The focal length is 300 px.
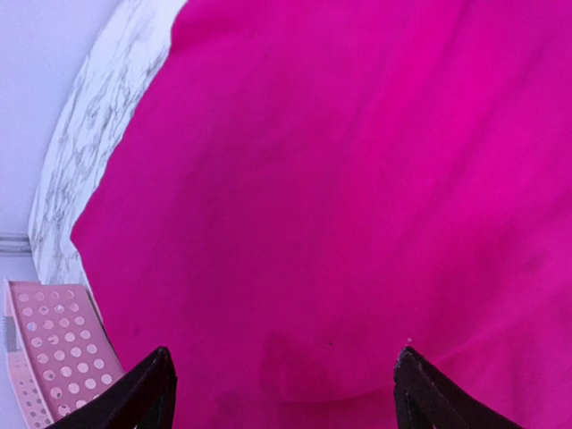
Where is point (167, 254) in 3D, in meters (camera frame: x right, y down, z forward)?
(-0.075, 0.029, 0.187)

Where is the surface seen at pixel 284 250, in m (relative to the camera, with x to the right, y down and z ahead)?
(0.001, 0.019, 0.144)

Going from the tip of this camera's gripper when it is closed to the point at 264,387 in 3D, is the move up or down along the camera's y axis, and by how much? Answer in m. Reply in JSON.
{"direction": "down", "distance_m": 0.042}

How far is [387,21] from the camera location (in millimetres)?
123

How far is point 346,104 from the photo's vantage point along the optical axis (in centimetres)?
13.2

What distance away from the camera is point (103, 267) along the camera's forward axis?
229 mm

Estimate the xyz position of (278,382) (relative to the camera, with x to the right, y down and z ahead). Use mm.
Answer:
(-3, 89, 140)

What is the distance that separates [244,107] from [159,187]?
0.082m

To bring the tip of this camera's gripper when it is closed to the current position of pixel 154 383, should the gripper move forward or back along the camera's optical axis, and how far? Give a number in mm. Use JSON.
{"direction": "back", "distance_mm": 17}

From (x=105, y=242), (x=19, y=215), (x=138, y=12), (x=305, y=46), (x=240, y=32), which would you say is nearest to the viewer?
(x=305, y=46)

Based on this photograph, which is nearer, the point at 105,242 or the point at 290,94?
the point at 290,94

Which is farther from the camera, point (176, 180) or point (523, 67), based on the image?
point (176, 180)

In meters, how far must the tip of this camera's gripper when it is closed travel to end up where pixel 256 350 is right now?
0.061

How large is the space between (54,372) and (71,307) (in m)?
0.069

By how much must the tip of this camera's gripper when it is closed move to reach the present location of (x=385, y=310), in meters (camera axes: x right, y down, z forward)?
(0.042, -0.011, 0.025)

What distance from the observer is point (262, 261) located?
150mm

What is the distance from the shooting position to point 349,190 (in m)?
0.129

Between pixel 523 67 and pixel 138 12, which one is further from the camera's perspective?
pixel 138 12

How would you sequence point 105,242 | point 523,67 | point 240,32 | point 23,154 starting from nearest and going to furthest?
point 523,67
point 240,32
point 105,242
point 23,154

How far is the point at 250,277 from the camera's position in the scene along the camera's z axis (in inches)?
6.00

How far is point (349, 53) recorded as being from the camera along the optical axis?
13.3 cm

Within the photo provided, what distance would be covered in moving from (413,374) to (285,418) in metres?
0.094

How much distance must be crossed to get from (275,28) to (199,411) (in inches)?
9.68

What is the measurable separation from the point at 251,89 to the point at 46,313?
0.243 meters

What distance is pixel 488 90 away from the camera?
99 millimetres

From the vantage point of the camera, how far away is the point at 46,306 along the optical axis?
0.200m

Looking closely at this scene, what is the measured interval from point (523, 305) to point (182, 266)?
179 millimetres
